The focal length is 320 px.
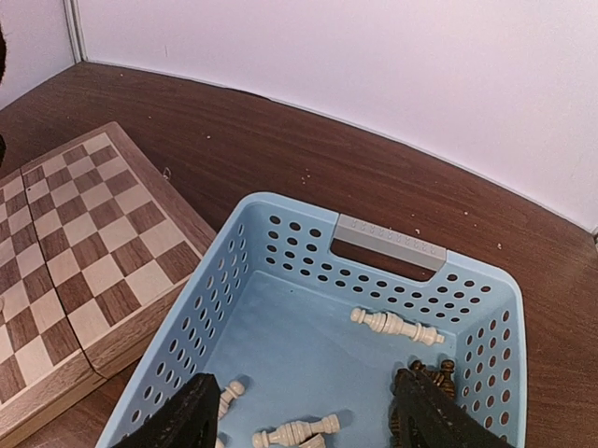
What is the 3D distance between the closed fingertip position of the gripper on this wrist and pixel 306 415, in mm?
130

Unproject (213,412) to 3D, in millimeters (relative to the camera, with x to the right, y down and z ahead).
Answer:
(-30, 64, 90)

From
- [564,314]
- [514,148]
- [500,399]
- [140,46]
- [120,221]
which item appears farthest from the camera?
[140,46]

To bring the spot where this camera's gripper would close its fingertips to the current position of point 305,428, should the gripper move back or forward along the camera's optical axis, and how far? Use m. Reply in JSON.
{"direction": "forward", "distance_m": 0.083}

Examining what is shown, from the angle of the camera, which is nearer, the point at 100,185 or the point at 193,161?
the point at 100,185

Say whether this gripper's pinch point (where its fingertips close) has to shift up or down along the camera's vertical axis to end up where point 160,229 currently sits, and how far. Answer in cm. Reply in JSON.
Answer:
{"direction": "up", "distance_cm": 4.8}

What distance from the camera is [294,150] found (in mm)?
391

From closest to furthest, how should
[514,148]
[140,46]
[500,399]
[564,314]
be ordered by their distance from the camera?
[500,399] → [564,314] → [514,148] → [140,46]

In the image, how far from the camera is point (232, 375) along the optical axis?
0.206m

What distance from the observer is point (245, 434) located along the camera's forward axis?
0.587 ft

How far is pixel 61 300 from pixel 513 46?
559 mm

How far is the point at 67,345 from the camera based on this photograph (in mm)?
173

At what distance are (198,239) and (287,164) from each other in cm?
15.8

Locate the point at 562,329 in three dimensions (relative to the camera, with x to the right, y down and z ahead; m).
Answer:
(0.294, 0.122, 0.260)

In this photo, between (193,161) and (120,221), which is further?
(193,161)

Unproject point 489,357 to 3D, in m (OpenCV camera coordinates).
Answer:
(0.134, 0.098, 0.187)

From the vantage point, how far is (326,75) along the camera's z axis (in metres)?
0.447

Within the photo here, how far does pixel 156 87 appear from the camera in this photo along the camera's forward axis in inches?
18.58

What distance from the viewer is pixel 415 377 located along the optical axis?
0.085 meters

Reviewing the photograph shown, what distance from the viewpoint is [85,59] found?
0.594 m

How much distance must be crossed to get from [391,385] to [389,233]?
11.7 centimetres

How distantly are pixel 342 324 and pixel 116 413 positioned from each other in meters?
0.178

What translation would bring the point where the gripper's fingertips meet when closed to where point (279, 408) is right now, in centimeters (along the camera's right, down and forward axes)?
(-1.8, 7.6, 10.3)

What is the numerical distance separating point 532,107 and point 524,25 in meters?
0.118

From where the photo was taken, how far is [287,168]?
366 mm

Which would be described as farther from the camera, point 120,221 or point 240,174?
point 240,174

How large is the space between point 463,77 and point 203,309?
418mm
